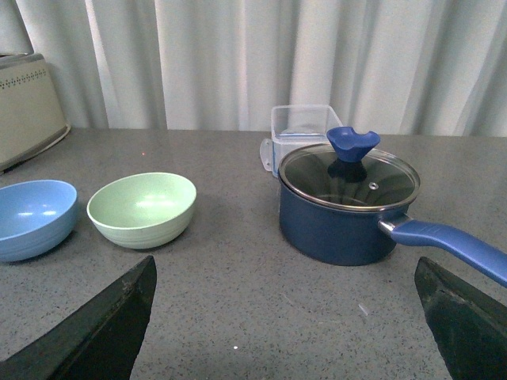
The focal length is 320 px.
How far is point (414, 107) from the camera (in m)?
0.731
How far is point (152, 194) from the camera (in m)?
0.458
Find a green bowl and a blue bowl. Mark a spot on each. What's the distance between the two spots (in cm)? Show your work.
Green bowl: at (143, 210), depth ≈ 45.0 cm
Blue bowl: at (37, 209), depth ≈ 43.6 cm
Offset in the image plane ≈ 14.4 cm
Depth offset = 45.0 - 43.6 = 1.4 cm
Distance = √(offset in the image plane² + depth offset²) = √(14.4² + 1.4²) = 14.5 cm
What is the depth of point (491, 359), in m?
0.072
